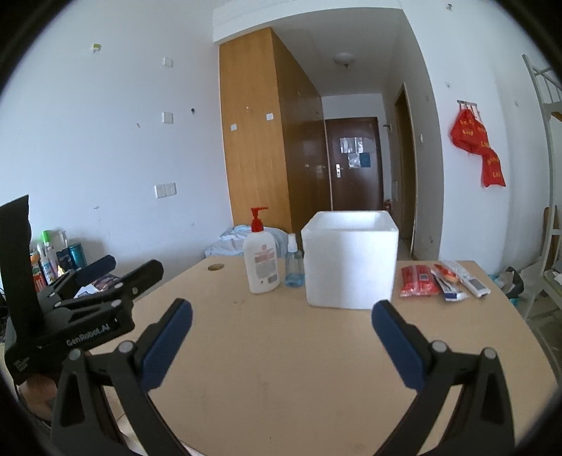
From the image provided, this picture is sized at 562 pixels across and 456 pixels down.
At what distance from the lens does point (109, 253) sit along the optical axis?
2.936 feet

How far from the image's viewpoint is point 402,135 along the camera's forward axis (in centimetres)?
228.2

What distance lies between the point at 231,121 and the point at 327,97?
109.16 inches

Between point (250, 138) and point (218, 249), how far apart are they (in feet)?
3.262

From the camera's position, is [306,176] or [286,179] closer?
[286,179]

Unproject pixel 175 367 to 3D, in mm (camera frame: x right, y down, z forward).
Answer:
(-171, 209, 272)

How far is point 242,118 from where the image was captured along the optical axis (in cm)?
169.5

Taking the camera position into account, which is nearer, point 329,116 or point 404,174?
point 404,174

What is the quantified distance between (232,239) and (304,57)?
2.407 meters

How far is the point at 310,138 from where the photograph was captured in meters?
2.556

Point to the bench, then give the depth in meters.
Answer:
(316, 357), 0.288 meters

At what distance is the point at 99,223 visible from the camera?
2.737 ft

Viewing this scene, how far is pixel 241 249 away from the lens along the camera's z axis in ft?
5.127

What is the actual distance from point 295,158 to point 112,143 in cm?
159.0

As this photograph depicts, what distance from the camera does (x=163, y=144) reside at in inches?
47.29

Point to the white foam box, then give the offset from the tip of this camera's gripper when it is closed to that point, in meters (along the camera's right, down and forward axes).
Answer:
[351,259], offset (0.120, 0.000, 0.232)

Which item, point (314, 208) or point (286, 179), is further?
point (314, 208)

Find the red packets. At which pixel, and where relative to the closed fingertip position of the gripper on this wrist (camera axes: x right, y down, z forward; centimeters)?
(419, 280), offset (28.9, 5.2, 25.2)

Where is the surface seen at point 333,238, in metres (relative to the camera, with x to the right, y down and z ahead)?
(0.089, 0.000, 0.360)

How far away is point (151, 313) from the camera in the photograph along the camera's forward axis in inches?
16.76
